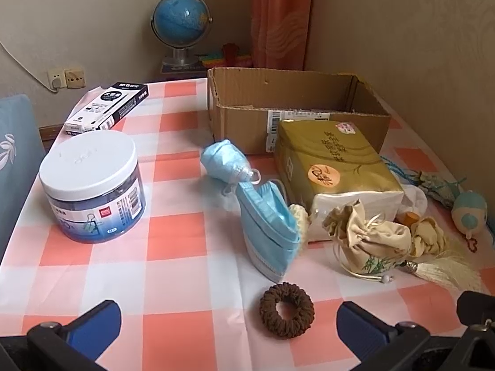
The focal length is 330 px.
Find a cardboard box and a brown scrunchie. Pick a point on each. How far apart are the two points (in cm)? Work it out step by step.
Cardboard box: pixel (249, 120), depth ≈ 36.1 cm
Brown scrunchie: pixel (293, 294), depth ≈ 25.3 cm
Gap in the image plane ≈ 17.6 cm
Depth gap = 36.1 - 25.3 = 10.8 cm
Total distance = sqrt(gap in the image plane^2 + depth gap^2) = sqrt(17.6^2 + 10.8^2) = 20.6 cm
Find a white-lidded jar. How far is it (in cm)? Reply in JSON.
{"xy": [91, 180], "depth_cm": 26.3}
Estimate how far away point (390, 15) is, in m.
0.479
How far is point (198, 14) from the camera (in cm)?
97.8
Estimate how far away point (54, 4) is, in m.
0.964
